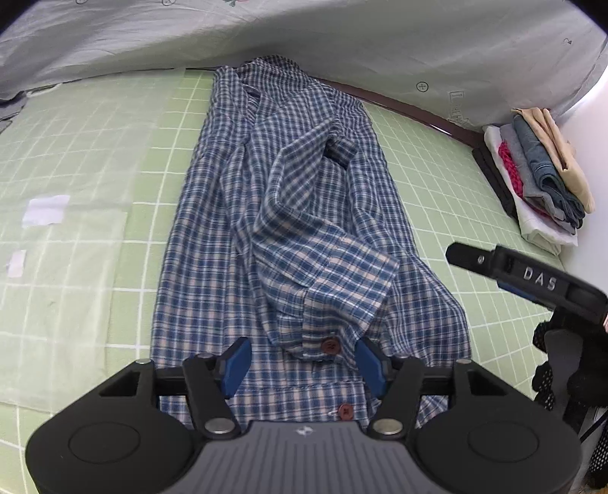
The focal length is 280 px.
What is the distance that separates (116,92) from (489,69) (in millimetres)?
756

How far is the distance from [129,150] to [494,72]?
73.5cm

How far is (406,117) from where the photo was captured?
579mm

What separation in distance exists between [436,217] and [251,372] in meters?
0.344

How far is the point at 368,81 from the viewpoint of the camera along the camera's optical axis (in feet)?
1.632

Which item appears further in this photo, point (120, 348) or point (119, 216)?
point (119, 216)

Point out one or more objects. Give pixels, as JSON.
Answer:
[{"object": "blue checked cotton shirt", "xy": [289, 212]}]

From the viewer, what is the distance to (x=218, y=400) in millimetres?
71

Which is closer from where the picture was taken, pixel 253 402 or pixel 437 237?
pixel 253 402

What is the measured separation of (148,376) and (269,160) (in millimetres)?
241

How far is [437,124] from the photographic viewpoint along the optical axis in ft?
1.972

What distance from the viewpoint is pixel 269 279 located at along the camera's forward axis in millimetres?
202

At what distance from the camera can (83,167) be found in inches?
9.26

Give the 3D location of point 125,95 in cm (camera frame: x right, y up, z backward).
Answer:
(-28.8, 29.3, -32.2)

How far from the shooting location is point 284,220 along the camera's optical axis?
0.206 meters

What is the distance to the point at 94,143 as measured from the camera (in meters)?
0.256

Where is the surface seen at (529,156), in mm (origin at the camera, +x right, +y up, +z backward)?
(502, 266, -438)

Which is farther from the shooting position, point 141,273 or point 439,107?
point 439,107
